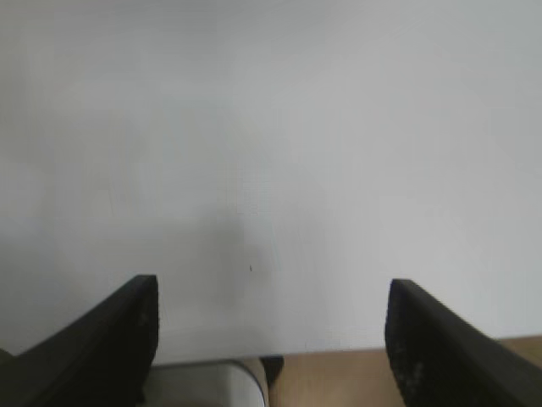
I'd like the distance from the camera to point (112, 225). 10.3 in.
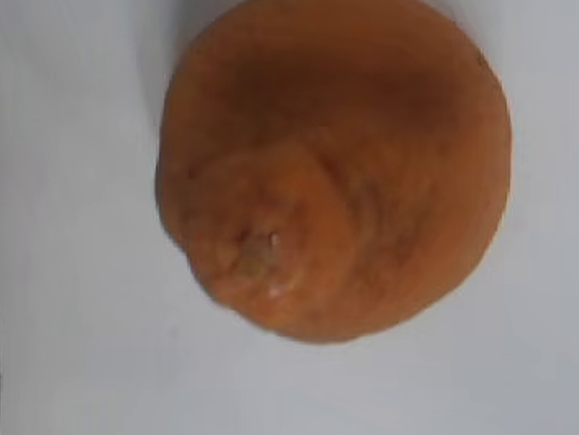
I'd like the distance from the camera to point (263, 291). 6.1 in.
